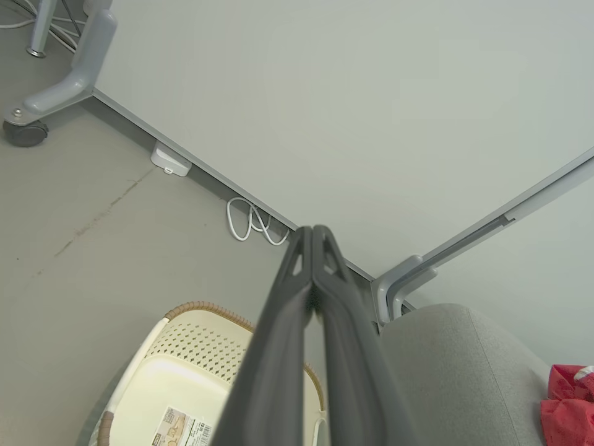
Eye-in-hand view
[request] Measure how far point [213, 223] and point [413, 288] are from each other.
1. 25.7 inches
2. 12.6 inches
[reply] 1.
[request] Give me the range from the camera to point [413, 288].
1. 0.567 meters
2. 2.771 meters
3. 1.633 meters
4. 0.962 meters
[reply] 4.
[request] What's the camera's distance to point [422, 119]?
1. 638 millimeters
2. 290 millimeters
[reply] 1.
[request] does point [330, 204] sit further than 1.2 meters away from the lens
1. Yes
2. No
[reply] 2.
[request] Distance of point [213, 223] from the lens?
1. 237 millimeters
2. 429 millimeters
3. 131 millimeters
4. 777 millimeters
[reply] 4.
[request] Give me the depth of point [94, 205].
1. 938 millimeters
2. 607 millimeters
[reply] 2.
